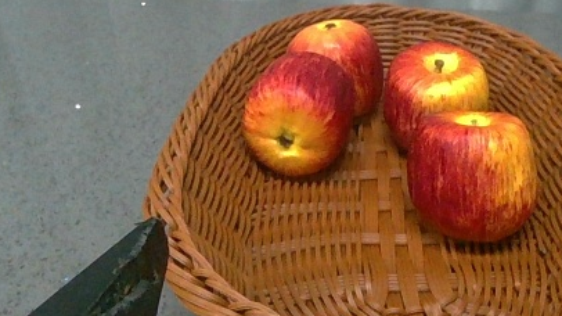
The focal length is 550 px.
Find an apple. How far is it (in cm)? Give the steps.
Position in the image: (471, 168)
Endpoints: (407, 176), (536, 176)
Span in the image = 536 − 407 = 129 px
Real span ≈ 6.3 cm
Depth = focal length × real span / span in the image = 550 × 6.3 / 129 = 26.9 cm
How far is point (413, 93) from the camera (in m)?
0.340
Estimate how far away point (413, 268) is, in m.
0.280
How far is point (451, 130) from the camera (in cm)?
27.0
